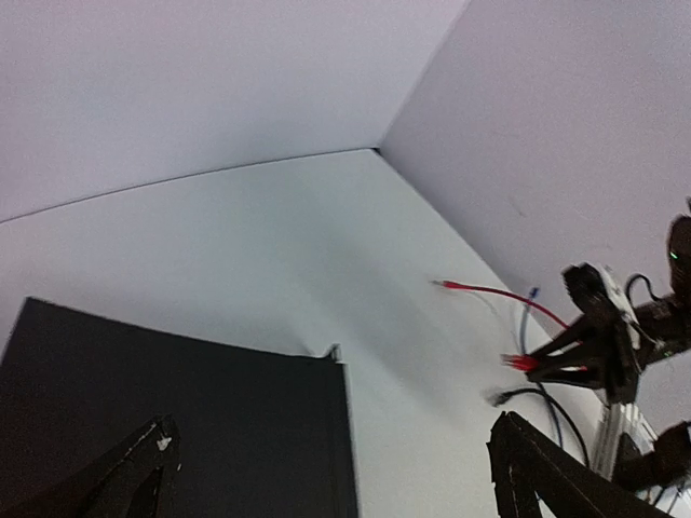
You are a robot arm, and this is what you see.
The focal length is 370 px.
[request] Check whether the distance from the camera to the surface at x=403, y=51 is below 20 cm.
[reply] no
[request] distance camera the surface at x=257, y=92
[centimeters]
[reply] 42.7 cm
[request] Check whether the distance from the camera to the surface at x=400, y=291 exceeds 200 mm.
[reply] yes
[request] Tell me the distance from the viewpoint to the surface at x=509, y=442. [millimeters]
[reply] 82 mm
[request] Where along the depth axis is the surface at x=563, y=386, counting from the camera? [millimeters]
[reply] 502 mm
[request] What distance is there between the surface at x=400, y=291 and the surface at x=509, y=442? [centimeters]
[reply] 40.7 cm
